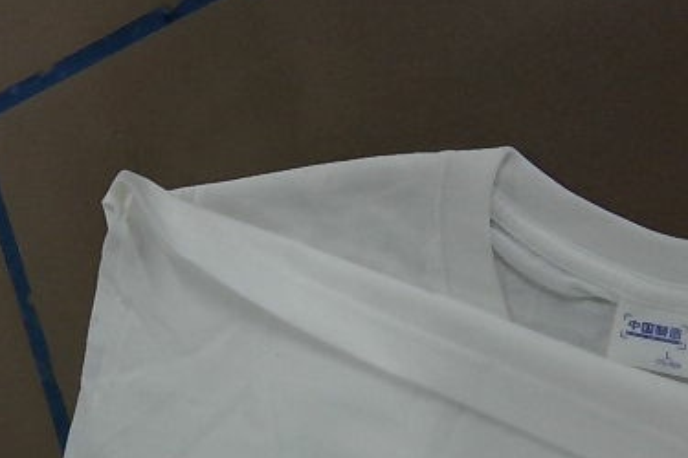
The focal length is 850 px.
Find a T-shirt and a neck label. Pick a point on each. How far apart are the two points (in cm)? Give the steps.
T-shirt: pixel (430, 420), depth: about 35.8 cm
Neck label: pixel (650, 338), depth: about 32.8 cm
Difference across the image: about 8.8 cm
Depth difference = 35.8 - 32.8 = 3.0 cm
Distance = sqrt(difference across the image^2 + depth difference^2) = sqrt(8.8^2 + 3.0^2) = 9.3 cm
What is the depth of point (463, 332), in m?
0.353
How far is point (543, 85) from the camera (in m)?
0.342
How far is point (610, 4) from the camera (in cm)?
33.3
